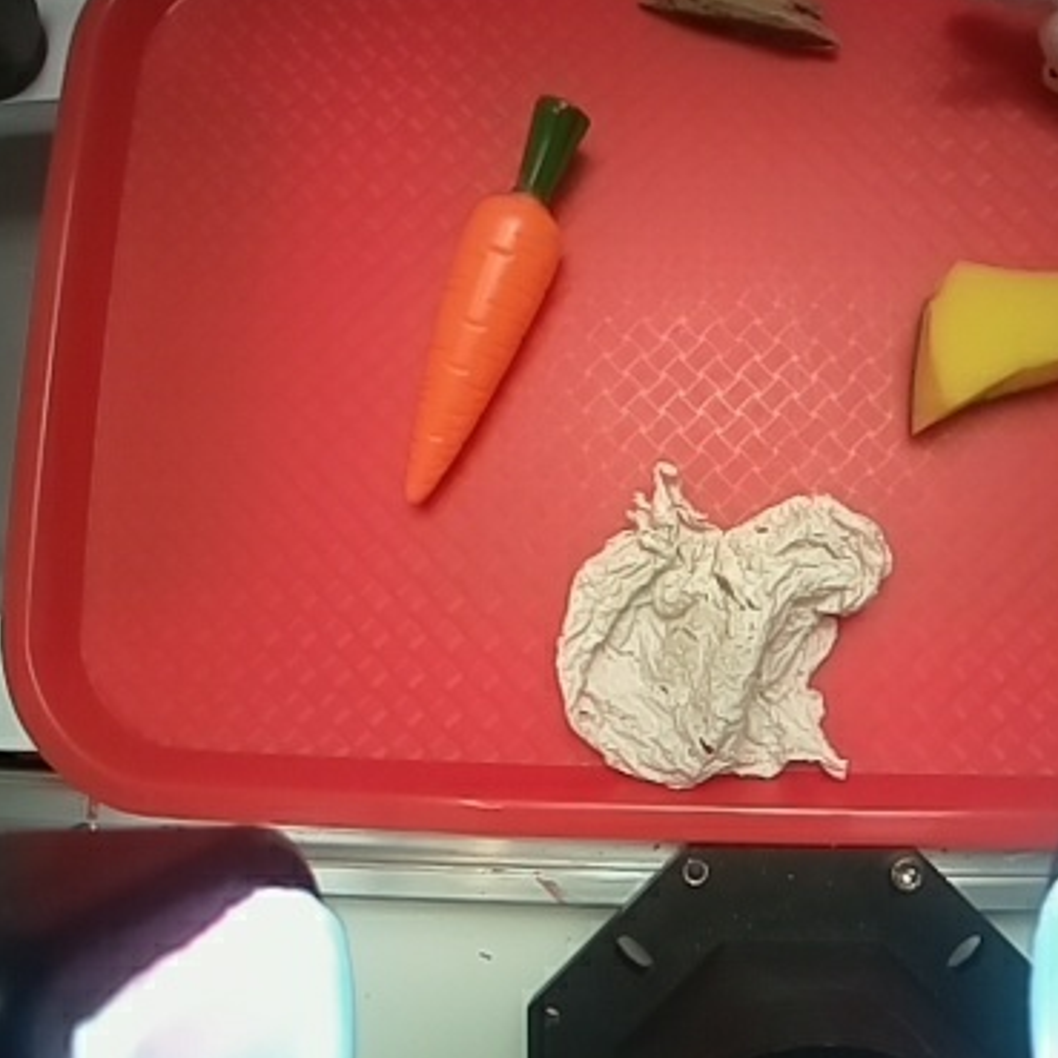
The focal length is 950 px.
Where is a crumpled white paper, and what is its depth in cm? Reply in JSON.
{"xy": [712, 632], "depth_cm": 27.6}
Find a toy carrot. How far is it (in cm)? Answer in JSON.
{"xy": [488, 305], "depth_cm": 29.2}
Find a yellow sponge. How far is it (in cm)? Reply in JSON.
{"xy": [1010, 339], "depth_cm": 27.6}
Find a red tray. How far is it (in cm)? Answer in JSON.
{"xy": [75, 675], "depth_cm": 29.8}
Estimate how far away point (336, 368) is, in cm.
31.0
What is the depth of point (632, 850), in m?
0.290
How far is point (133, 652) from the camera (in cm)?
30.3
